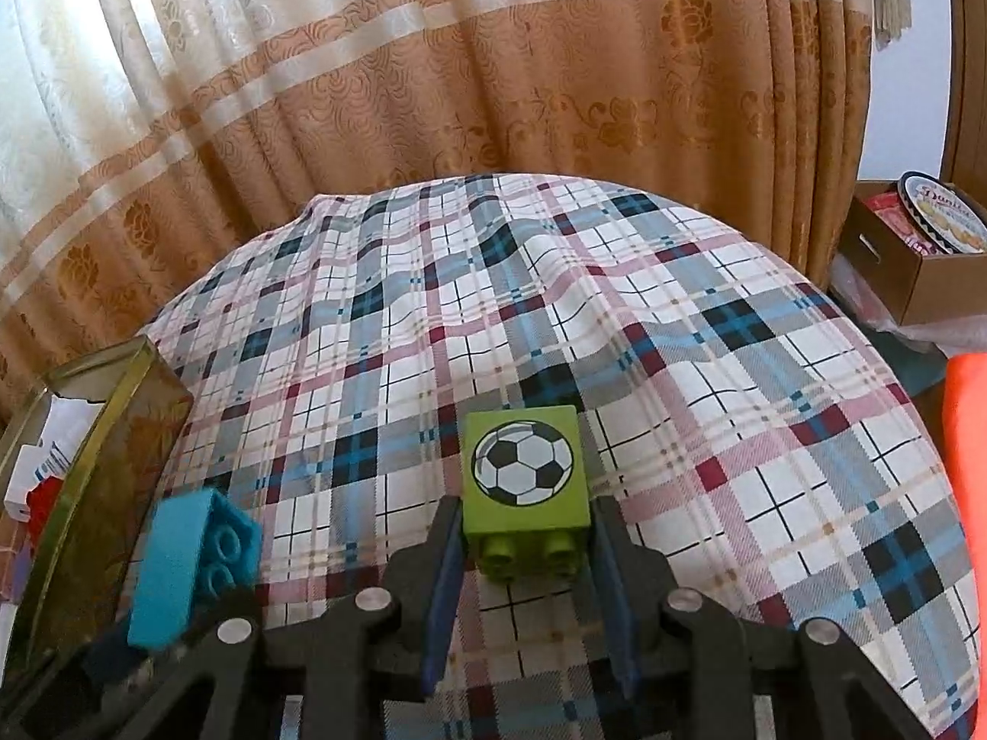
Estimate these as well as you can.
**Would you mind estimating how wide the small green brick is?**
0.030 metres

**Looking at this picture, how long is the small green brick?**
0.045 metres

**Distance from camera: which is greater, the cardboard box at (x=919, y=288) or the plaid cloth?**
the cardboard box

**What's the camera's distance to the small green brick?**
0.115 metres

